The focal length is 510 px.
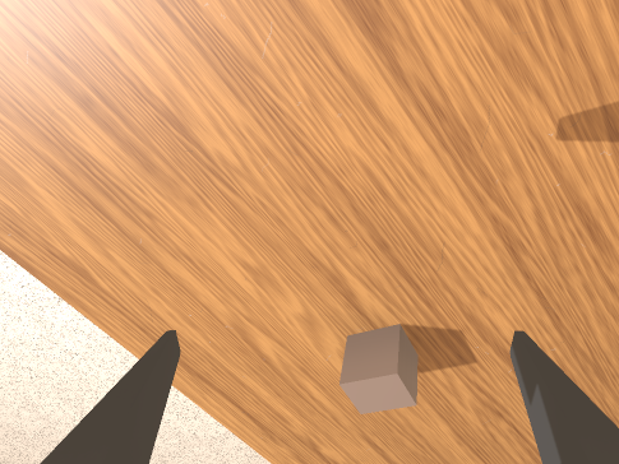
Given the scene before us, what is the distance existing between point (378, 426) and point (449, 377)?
0.09 meters

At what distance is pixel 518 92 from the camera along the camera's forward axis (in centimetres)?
23.7

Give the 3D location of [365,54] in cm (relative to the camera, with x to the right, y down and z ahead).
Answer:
(2.6, -8.3, 24.1)

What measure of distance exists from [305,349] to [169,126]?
18.7cm

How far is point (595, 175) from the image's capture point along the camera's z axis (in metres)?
0.25

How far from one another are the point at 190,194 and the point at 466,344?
20.6cm

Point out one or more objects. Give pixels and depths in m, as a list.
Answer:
- block [379, 370]: 0.319 m

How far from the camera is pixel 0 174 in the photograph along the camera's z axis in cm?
32.7

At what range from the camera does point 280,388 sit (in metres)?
0.41

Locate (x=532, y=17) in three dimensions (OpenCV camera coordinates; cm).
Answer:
(9.6, -9.2, 21.8)

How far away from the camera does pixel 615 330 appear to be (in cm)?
31.2

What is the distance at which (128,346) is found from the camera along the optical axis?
41.2cm

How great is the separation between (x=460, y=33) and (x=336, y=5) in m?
0.06

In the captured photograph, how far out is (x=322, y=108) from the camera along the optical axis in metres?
0.26

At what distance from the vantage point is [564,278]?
29.5cm
